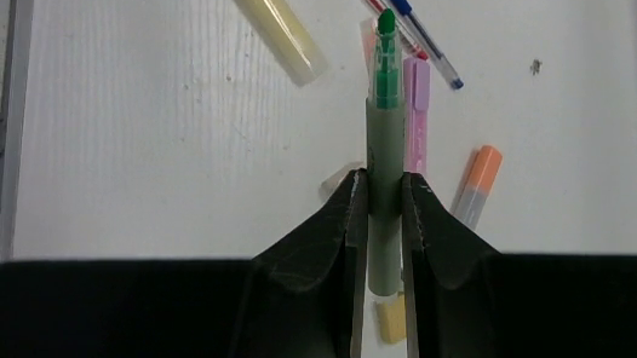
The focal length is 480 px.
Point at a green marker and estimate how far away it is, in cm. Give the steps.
Location: (385, 86)
Opposite edges: (367, 152), (403, 152)
Size in pixels = 403 − 367 = 36 px
Actual size ≈ 1.0 cm
Distance from the camera = focal length × actual size / size in pixels = 480 × 1.0 / 36 = 13.3 cm
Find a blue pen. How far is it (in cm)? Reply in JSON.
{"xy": [406, 15], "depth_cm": 40.1}
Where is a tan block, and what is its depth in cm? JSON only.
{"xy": [390, 321], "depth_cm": 35.0}
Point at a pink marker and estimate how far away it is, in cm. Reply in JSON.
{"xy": [415, 111], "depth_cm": 38.5}
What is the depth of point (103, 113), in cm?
26.3
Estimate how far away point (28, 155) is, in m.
0.242
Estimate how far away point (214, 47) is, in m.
0.305
